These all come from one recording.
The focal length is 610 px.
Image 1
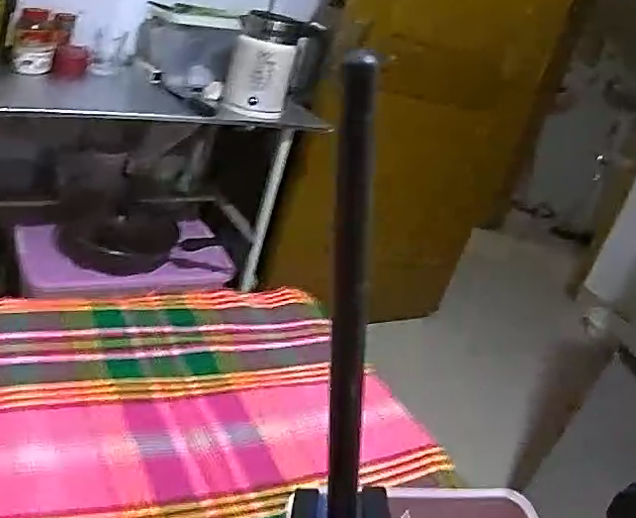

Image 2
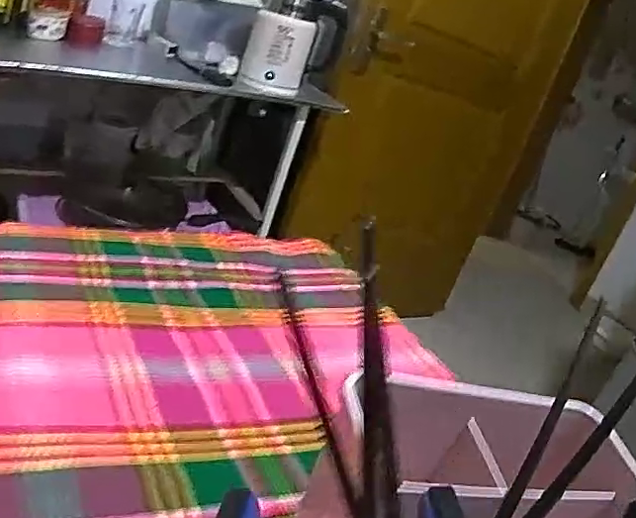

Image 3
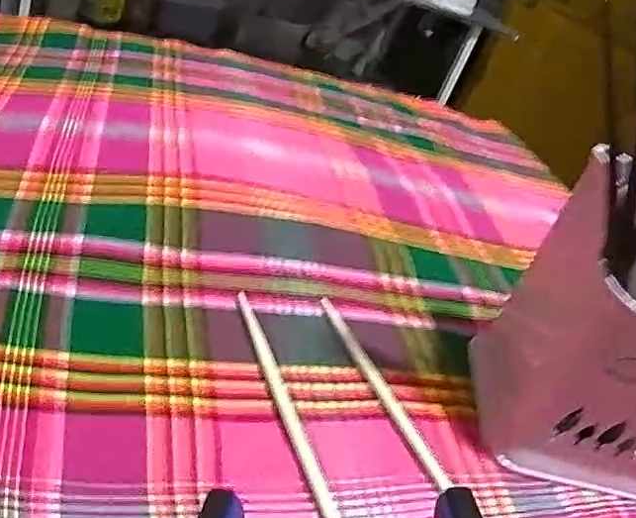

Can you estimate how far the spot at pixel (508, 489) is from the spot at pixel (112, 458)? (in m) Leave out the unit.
0.18
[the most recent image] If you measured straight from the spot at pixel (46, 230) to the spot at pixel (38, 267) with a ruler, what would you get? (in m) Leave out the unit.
0.03
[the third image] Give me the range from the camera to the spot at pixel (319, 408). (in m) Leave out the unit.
0.27
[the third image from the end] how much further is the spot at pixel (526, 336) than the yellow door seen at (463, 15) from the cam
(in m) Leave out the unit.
0.84
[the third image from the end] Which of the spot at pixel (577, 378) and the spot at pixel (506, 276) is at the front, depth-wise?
spot at pixel (577, 378)
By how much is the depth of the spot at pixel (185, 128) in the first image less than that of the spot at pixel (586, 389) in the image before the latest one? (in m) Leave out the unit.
0.54
